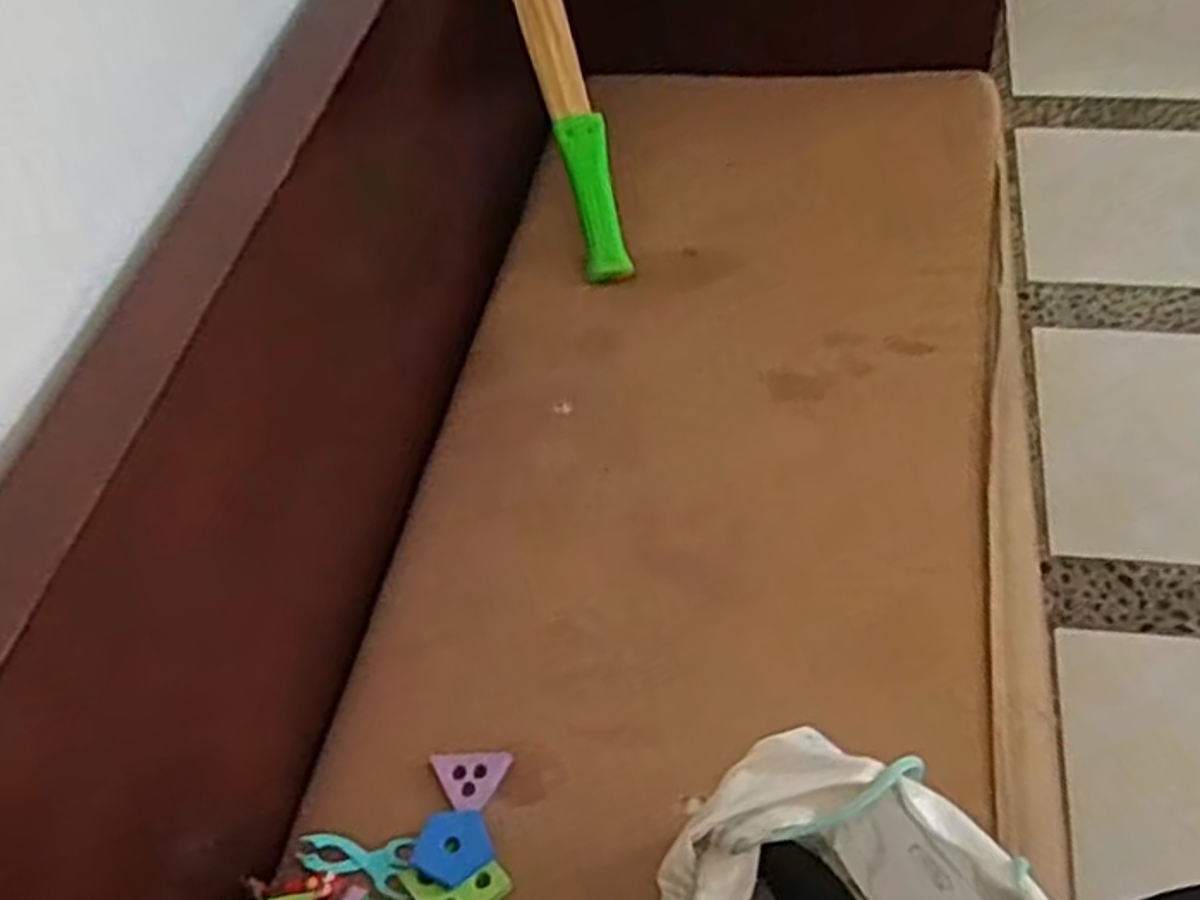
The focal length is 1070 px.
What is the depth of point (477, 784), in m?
0.71
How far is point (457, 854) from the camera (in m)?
0.68
